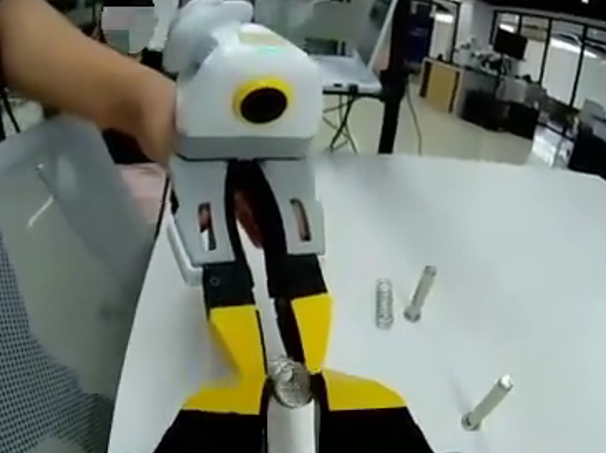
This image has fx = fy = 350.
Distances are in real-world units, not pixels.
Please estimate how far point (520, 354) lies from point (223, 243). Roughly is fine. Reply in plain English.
The distance is about 296 millimetres.
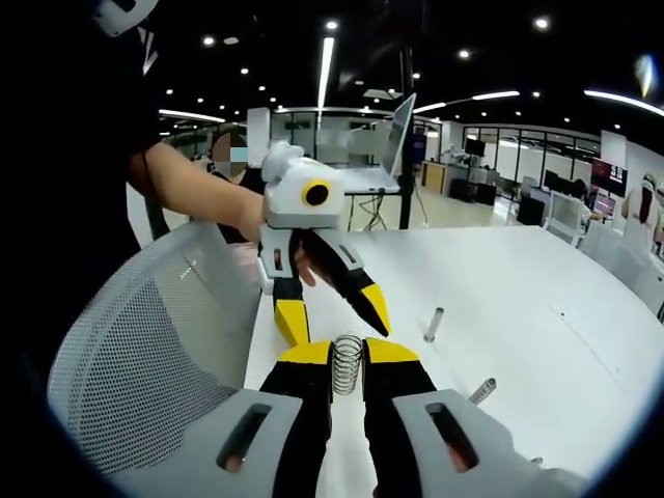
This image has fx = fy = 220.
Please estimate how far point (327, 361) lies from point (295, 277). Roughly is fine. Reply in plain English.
The distance is about 103 millimetres.
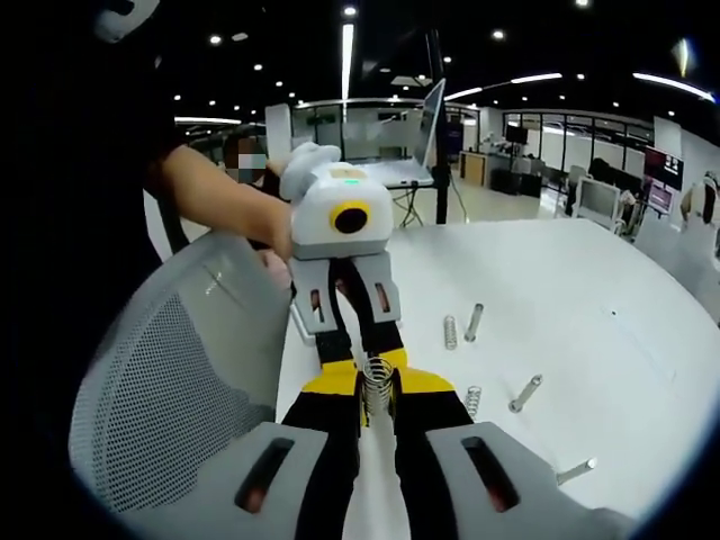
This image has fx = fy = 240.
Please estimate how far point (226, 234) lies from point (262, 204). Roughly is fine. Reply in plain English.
The distance is about 126 millimetres.
